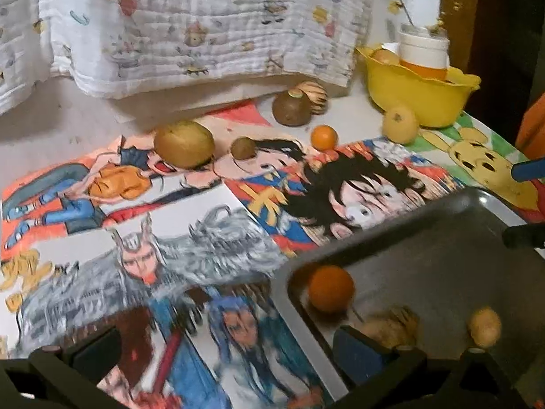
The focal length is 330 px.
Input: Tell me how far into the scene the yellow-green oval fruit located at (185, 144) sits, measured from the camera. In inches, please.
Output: Around 13.5 inches
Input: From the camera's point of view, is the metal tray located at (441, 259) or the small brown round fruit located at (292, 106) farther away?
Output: The small brown round fruit
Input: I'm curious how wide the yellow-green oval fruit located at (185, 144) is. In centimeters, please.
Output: Around 6.5 centimeters
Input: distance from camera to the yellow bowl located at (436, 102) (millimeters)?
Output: Around 387 millimeters
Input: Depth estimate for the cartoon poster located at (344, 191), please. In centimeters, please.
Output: Around 32.7 centimeters
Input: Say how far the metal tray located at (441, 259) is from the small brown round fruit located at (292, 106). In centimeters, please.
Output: Around 28.4 centimeters
